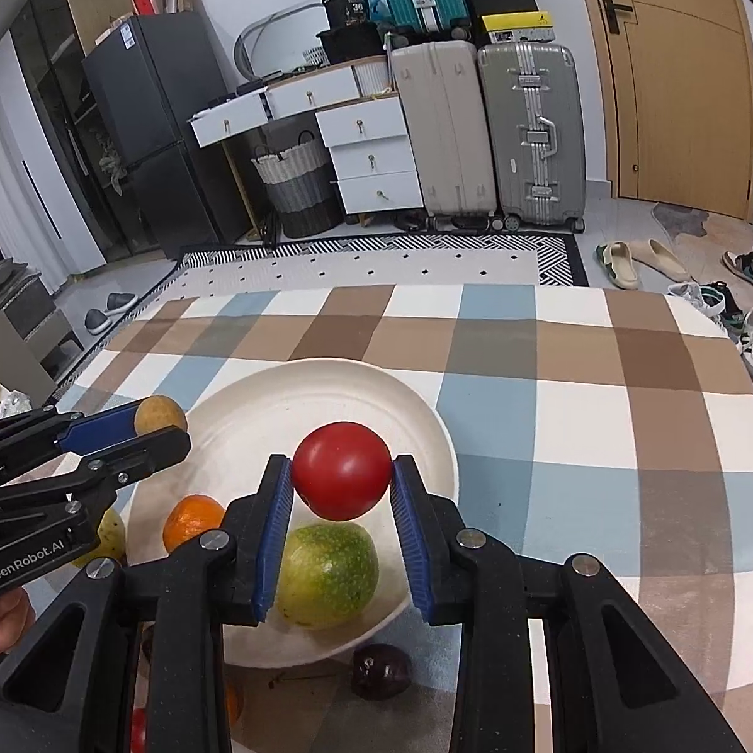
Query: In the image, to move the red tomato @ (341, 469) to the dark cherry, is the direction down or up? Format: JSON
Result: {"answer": "down"}
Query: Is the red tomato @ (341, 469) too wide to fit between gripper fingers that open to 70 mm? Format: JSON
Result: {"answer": false}
